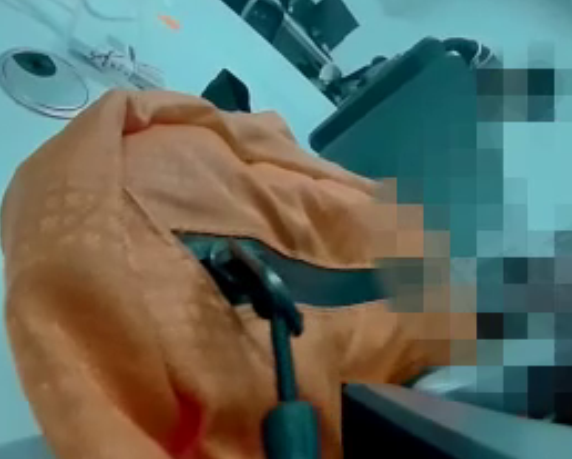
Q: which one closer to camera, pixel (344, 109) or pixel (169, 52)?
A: Pixel (169, 52).
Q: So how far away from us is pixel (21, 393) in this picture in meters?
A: 0.09 m.
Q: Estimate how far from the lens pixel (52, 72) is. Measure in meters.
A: 0.19 m.
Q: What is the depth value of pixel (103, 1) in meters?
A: 0.27 m.
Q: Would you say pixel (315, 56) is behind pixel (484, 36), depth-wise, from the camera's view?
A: Yep.
